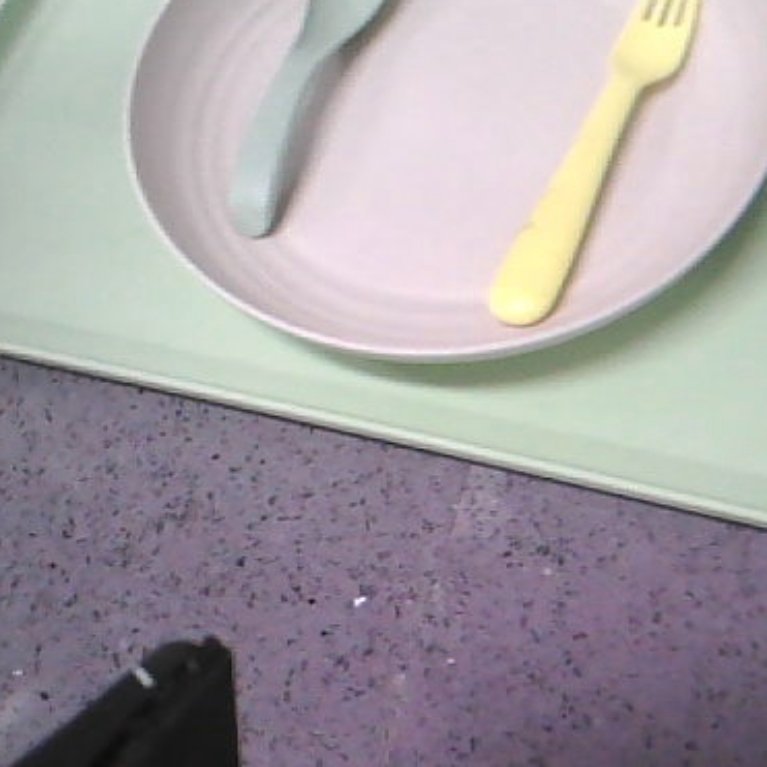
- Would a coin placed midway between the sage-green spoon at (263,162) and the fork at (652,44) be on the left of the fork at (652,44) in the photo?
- Yes
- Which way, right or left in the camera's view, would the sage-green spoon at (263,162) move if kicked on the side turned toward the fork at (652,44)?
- Left
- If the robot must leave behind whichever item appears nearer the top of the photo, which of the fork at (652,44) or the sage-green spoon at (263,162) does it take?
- The sage-green spoon
